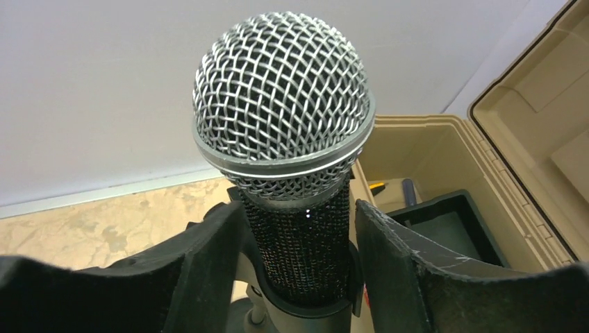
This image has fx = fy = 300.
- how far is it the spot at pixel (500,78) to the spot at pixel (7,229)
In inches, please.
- 30.3 in
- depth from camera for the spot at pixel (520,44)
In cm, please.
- 54.4 cm
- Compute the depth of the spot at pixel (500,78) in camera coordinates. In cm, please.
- 45.8 cm
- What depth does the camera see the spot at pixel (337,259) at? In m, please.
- 0.122 m
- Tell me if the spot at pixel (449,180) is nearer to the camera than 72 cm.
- yes
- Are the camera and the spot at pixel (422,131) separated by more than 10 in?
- yes
